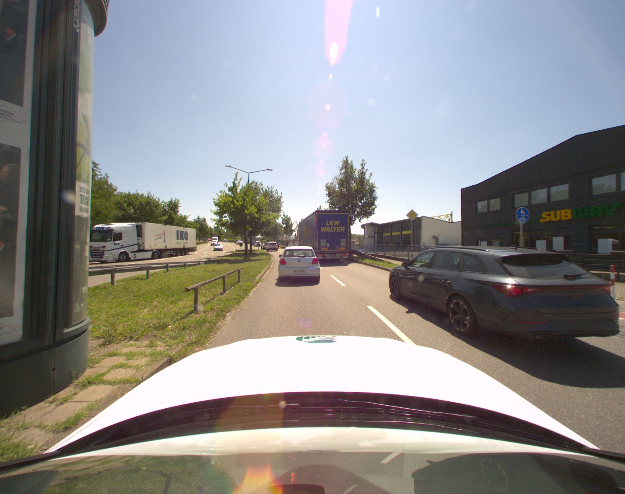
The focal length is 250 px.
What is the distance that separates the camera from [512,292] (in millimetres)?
3314

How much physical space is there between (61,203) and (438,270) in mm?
5494

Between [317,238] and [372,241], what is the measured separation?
3322 cm

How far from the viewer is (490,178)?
20971 millimetres

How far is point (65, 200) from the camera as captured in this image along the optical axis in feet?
7.71

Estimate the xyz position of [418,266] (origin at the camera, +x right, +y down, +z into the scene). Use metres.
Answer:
(2.43, 0.44, 5.65)

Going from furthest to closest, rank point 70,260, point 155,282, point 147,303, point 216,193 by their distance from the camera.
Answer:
point 216,193 > point 155,282 > point 147,303 > point 70,260

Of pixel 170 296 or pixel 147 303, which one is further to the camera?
pixel 170 296

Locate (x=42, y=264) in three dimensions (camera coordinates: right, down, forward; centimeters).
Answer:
(-248, 15, 226)

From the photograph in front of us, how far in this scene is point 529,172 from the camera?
59.0ft

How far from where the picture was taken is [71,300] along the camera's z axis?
2.45m

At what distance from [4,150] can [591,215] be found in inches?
898

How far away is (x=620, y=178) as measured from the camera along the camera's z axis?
13.5 metres

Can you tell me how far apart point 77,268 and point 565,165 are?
23671mm

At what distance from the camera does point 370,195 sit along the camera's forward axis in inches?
933

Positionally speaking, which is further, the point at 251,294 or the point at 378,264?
the point at 378,264

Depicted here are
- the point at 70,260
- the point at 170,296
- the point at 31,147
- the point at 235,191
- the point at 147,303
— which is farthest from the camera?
the point at 235,191

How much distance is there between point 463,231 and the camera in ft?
77.8

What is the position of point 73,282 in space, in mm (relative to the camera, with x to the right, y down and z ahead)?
(-2407, 351, 2492)

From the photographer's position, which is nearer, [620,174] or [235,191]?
[620,174]

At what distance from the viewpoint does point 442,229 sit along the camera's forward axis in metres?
36.8

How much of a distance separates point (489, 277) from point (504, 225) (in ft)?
68.5

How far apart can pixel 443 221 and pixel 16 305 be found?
41493 mm
